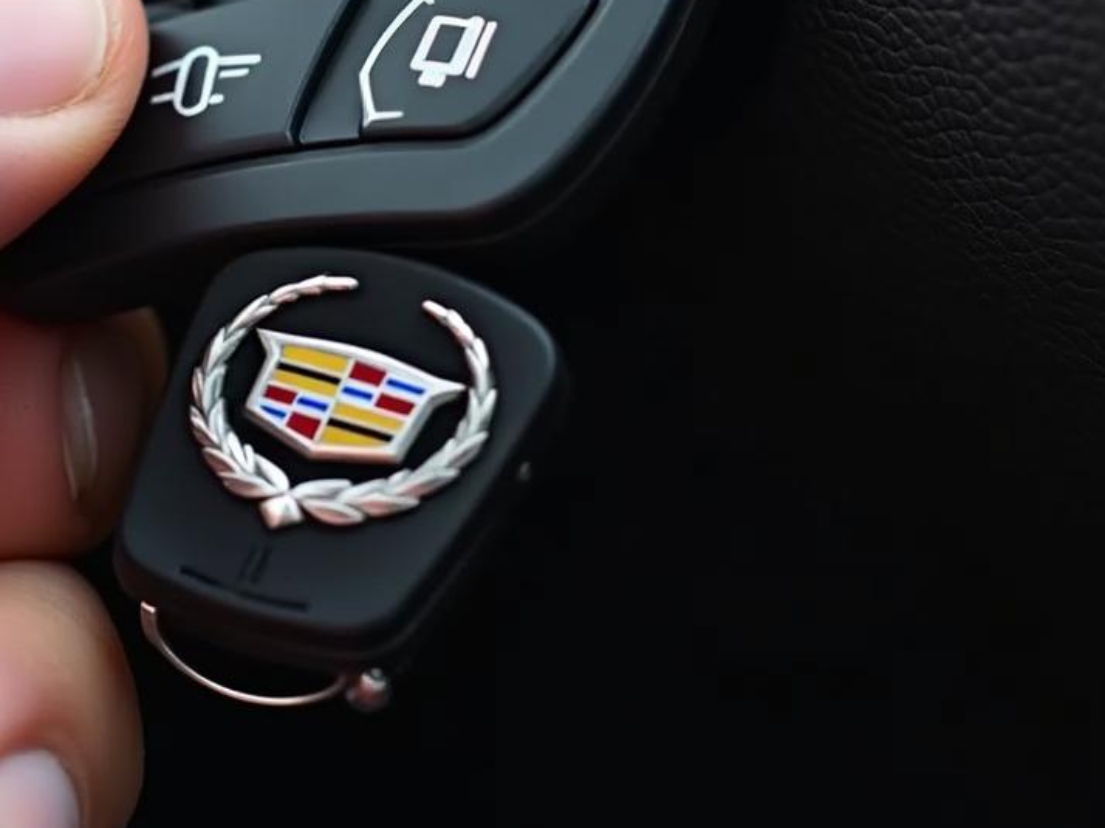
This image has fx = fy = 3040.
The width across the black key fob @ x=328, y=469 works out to 2.6 centimeters.
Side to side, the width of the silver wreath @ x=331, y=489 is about 2.2 centimeters.
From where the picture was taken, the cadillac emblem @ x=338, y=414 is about 22.2 centimeters away.
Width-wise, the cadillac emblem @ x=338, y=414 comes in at 2.2 centimeters.
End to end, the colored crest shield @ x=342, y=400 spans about 1.5 centimeters.
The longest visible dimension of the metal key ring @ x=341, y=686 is 1.8 centimeters.
